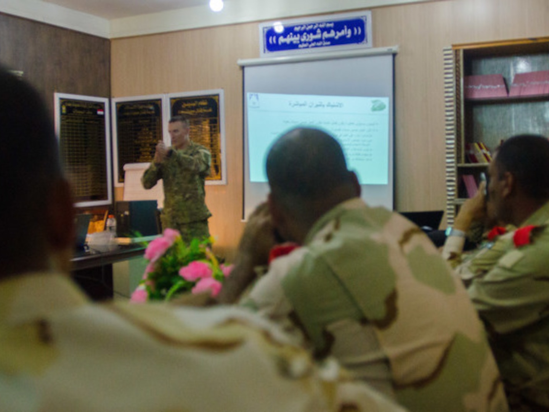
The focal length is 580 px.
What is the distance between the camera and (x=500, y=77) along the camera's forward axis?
14.9 feet

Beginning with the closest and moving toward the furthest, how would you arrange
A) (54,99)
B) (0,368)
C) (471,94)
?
(0,368) → (471,94) → (54,99)

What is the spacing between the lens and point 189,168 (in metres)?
4.72

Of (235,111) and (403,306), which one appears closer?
(403,306)

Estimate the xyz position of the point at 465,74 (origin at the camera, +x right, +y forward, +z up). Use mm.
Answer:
(1558, 4779, 1073)

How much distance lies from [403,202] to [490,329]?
11.5 ft

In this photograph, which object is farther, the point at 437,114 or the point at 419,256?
the point at 437,114

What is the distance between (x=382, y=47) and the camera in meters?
4.93

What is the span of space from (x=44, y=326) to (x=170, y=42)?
566 cm

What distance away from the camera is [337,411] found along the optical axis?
501 millimetres

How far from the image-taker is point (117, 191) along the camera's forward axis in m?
6.08

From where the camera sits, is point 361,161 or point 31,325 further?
point 361,161

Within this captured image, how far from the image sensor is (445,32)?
15.6ft

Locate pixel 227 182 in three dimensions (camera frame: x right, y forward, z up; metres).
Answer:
(-0.44, 5.54, 0.23)

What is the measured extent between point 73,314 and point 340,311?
1.94 ft

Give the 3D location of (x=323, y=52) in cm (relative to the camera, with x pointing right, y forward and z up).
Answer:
(42, 509, 134)

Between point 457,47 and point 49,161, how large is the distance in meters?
4.50

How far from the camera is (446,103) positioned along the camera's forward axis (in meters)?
4.66

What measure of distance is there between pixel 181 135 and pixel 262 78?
0.98m

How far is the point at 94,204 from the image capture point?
582 centimetres

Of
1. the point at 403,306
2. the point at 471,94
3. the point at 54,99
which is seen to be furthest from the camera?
the point at 54,99

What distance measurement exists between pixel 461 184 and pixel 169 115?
9.38 feet

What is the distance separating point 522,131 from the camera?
15.4ft
